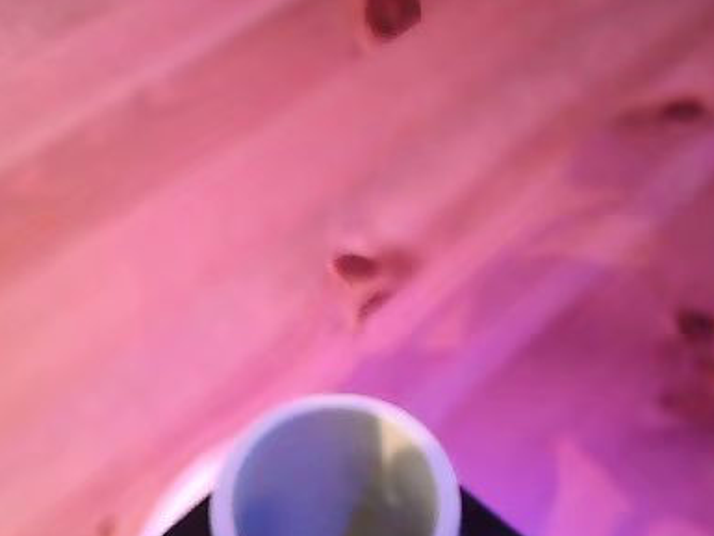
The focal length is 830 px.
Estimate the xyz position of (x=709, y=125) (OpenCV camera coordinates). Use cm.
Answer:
(14.7, -5.9, 36.8)

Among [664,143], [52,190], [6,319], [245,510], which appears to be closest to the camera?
[245,510]

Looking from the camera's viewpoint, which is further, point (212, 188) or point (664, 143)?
point (664, 143)

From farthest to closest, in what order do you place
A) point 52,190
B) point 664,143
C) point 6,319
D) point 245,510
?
point 664,143 > point 52,190 > point 6,319 > point 245,510

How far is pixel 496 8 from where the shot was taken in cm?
38.9

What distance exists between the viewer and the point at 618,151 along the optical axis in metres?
0.356

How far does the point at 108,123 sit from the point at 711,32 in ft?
0.882

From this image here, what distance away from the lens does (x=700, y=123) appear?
36.8cm

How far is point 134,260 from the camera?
306mm

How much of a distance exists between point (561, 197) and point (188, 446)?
0.576 ft

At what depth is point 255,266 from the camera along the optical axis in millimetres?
311

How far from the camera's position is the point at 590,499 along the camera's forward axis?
0.281 metres

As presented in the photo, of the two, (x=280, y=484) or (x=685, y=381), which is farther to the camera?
(x=685, y=381)

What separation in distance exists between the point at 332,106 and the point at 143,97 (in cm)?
7.8

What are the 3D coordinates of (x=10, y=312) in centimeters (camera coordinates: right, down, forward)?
(-12.3, 1.6, 29.0)

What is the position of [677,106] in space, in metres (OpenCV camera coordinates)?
(0.135, -0.068, 0.371)

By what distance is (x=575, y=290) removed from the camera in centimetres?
32.0

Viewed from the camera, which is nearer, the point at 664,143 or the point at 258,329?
the point at 258,329

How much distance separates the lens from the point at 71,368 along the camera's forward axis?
0.283 metres

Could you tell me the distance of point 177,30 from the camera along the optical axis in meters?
0.363

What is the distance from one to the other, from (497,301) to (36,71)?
21.0cm

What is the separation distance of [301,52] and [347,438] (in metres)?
0.281

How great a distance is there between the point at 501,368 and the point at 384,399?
44 mm
